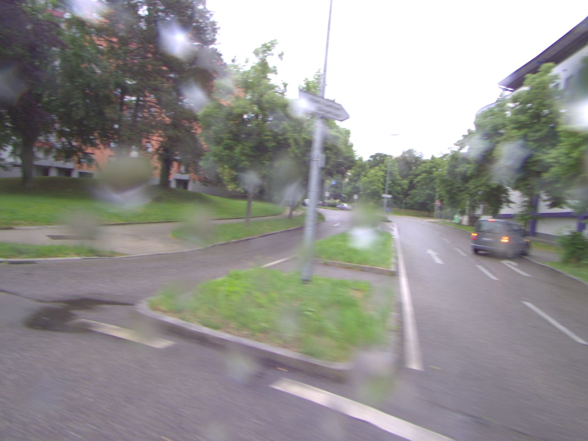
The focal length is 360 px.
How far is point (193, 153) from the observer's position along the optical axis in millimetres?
32324

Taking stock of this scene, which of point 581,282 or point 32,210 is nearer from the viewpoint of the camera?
point 581,282

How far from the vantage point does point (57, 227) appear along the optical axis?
14.0m

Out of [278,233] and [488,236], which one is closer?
[488,236]

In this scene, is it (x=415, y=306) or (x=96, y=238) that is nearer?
(x=415, y=306)

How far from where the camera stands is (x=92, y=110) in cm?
2494

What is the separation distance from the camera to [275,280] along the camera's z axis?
6642 mm

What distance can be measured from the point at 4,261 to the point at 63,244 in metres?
1.81

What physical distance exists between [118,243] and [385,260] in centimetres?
887

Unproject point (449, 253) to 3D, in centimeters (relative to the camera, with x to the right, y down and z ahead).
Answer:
(764, 153, 1740)

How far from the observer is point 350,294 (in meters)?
6.10

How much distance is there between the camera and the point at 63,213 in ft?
52.7

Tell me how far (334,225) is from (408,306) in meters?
25.0

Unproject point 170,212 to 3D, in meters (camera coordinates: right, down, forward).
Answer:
(-8.00, -0.49, 23.99)

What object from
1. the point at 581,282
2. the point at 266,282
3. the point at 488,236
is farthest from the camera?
the point at 488,236

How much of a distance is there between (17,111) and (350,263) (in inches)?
791

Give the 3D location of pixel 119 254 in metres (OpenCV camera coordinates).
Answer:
(-5.15, 0.97, 10.96)

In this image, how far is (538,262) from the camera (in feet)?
55.2

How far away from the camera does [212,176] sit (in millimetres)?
34343

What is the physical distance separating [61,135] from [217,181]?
12.9 m

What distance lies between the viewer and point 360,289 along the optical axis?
6919 millimetres

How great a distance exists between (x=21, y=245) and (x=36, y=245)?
781 millimetres

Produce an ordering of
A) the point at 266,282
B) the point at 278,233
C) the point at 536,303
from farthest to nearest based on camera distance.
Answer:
1. the point at 278,233
2. the point at 536,303
3. the point at 266,282
